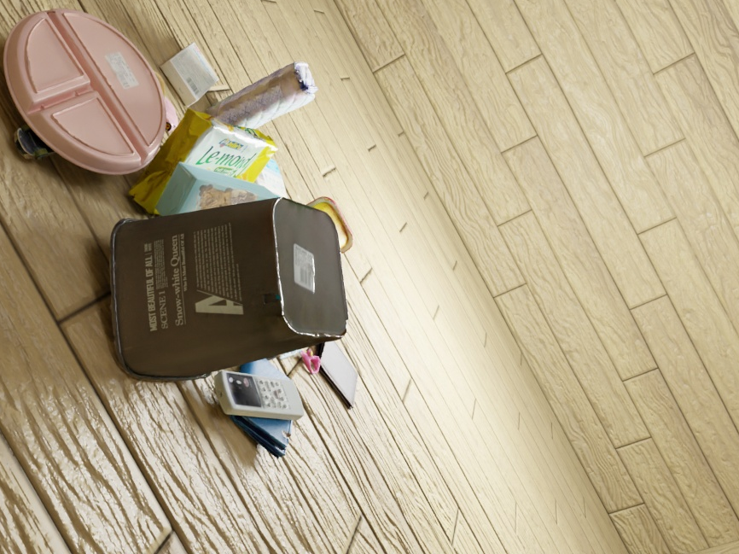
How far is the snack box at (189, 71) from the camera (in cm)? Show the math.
Edges: (176, 53), (204, 95)
Real size across the line of sight ≈ 9.2 cm
Size in pixels = sqrt((204 - 176)^2 + (95 - 53)^2) = 50 px
Focal length ≈ 780 px
Distance = focal length * real size / size in pixels = 780 * 9.2 / 50 = 143.5 cm
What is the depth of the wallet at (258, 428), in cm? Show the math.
Edges: (250, 362), (277, 457)
Real size across the line of sight ≈ 14.0 cm
Size in pixels = sqrt((277 - 250)^2 + (457 - 362)^2) = 99 px
Distance = focal length * real size / size in pixels = 780 * 14.0 / 99 = 110.3 cm
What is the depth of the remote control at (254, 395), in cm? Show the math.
Edges: (215, 392), (301, 398)
Real size across the line of sight ≈ 11.6 cm
Size in pixels = sqrt((301 - 215)^2 + (398 - 392)^2) = 86 px
Distance = focal length * real size / size in pixels = 780 * 11.6 / 86 = 105.2 cm
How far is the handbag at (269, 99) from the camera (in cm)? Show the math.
Edges: (211, 117), (309, 67)
Real size across the line of sight ≈ 20.1 cm
Size in pixels = sqrt((309 - 211)^2 + (117 - 67)^2) = 110 px
Distance = focal length * real size / size in pixels = 780 * 20.1 / 110 = 142.5 cm
